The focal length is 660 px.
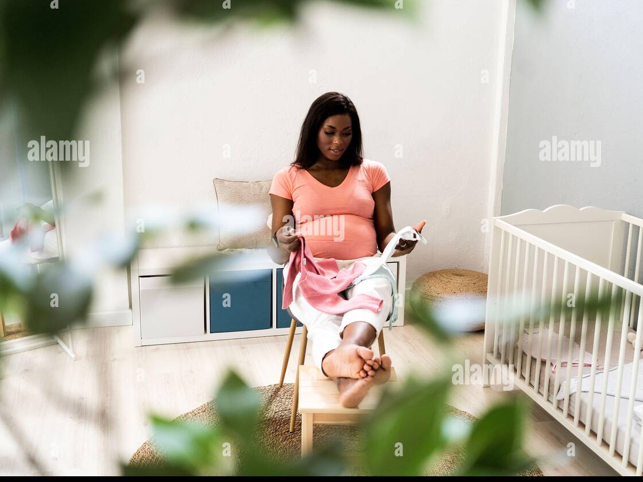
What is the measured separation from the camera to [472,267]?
3.43m

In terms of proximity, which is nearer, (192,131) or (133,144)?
(133,144)

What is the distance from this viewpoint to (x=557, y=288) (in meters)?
2.10

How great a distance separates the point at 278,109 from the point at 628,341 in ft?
5.66

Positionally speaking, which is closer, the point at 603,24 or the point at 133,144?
the point at 133,144

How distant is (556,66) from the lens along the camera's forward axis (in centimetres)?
220

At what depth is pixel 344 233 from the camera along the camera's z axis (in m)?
2.13

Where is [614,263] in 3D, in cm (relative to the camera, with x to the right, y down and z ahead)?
(116, 9, 261)

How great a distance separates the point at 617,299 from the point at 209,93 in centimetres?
278

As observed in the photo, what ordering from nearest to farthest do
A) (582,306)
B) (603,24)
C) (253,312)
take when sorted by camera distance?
(582,306) < (603,24) < (253,312)

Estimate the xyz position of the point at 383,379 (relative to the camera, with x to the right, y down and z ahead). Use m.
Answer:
(0.03, 0.08, 0.35)

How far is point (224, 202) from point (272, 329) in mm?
614

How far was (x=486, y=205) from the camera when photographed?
334 centimetres

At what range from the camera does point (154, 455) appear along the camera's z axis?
201 mm

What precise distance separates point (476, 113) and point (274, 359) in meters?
1.54

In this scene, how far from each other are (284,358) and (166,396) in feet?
1.60

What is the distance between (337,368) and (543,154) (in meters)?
1.71

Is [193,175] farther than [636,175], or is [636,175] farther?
[193,175]

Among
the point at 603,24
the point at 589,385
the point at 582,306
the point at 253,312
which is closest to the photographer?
the point at 582,306

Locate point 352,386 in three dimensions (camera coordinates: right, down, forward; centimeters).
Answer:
(7, 34, 152)

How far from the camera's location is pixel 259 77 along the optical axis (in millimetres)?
2911

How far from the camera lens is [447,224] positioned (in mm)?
3315

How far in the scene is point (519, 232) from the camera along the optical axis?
2.37m
